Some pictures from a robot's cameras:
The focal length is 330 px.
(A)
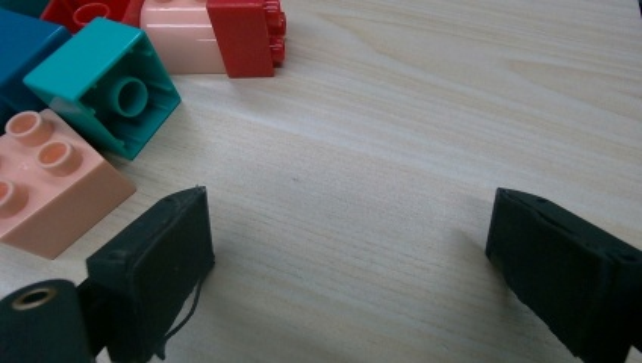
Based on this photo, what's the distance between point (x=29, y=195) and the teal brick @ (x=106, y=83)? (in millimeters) 39 mm
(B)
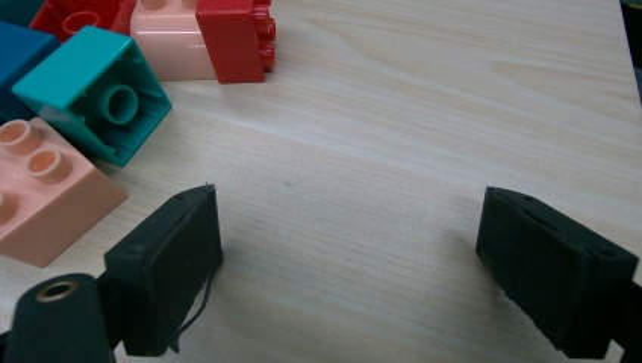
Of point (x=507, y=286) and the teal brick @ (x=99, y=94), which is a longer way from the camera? the teal brick @ (x=99, y=94)
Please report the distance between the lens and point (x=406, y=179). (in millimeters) 116 mm
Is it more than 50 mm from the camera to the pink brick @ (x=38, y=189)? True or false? true
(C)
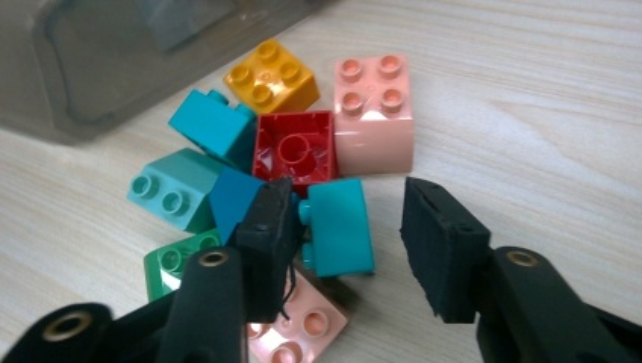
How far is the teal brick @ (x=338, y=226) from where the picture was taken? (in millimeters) 112 mm
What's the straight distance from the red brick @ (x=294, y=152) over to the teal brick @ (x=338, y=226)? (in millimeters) 42 mm
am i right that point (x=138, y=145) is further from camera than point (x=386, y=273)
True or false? true
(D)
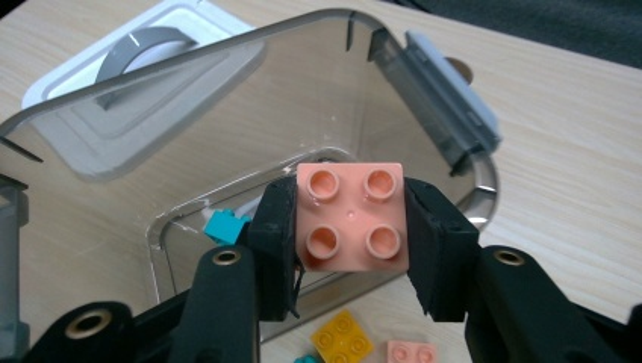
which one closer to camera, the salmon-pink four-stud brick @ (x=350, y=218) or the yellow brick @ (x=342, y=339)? the salmon-pink four-stud brick
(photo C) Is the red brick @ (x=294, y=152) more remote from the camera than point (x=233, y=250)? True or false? true
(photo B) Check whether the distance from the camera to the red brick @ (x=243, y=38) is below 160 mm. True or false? true
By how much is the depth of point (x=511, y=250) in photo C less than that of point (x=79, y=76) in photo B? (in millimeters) 26 mm
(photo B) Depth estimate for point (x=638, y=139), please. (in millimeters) 123 mm
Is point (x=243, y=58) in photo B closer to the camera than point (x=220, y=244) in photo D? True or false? true
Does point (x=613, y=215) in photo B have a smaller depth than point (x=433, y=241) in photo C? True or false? false
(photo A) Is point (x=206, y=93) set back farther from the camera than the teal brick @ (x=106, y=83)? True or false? true
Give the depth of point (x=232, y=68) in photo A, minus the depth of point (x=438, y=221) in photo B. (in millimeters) 25 mm
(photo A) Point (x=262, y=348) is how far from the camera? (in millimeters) 89 mm
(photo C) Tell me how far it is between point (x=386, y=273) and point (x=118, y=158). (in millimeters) 149 mm
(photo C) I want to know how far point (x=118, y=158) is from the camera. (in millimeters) 175 mm
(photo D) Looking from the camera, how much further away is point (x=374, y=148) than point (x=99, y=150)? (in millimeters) 46 mm
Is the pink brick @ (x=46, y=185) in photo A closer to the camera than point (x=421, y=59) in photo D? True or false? true
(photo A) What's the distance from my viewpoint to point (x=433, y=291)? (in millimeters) 96 mm
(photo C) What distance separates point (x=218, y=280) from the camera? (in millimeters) 62 mm
